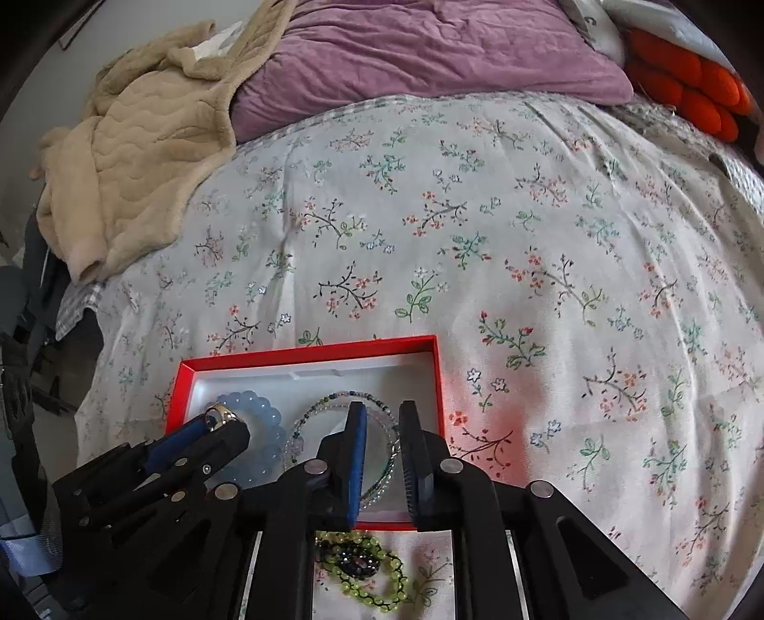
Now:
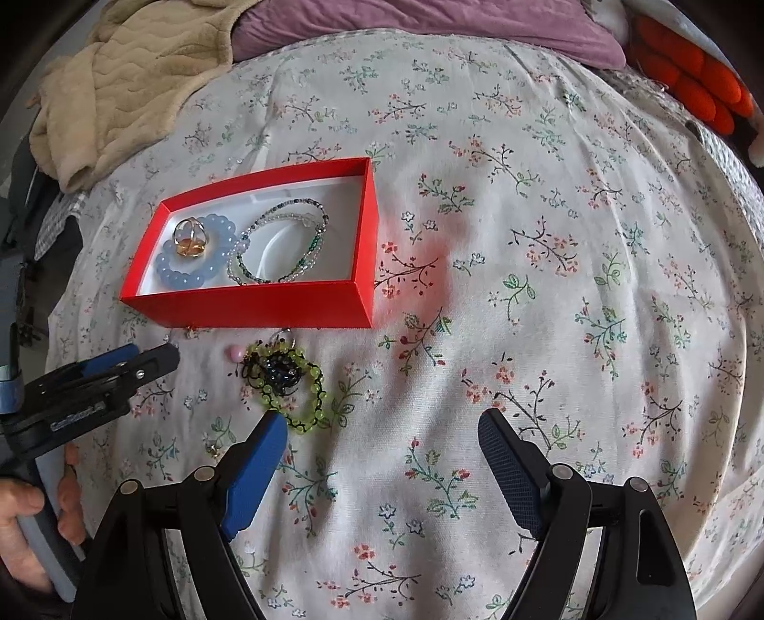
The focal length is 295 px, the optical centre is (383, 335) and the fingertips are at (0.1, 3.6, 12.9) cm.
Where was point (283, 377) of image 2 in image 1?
[362, 570]
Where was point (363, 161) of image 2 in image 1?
[430, 341]
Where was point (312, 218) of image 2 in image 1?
[376, 419]
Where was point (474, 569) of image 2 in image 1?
out of view
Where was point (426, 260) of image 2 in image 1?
[500, 433]
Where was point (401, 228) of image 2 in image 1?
[468, 392]
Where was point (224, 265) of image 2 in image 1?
[279, 468]
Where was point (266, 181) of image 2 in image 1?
[306, 357]
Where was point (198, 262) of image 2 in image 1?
[246, 460]
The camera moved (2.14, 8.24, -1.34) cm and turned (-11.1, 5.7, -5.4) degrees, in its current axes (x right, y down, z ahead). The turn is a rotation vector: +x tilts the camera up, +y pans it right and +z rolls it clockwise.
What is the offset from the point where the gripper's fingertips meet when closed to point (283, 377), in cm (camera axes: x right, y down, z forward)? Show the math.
Match in image 1: (362, 570)
Lens distortion: too large to triangulate
Estimated depth: about 17.1 cm
Right of the camera: about -6.1 cm
Down from the camera: about 2.5 cm
From the fingertips = (right, down, depth) - fingertips = (-6.1, 2.5, 17.1) - (0.1, 3.6, 12.9) = (-6.2, -1.1, 4.2) cm
Would the fingertips close on that exact spot? no
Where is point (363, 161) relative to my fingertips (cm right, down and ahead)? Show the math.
Match in image 1: (430, 341)
Lens distortion: too large to triangulate
Estimated depth: about 15.8 cm
Right of the camera: about -1.2 cm
Down from the camera: about -10.7 cm
From the fingertips = (right, down, depth) - fingertips = (-1.2, -10.7, 15.8) - (0.1, 3.6, 12.9) = (-1.3, -14.3, 2.9) cm
Would the fingertips close on that exact spot? no
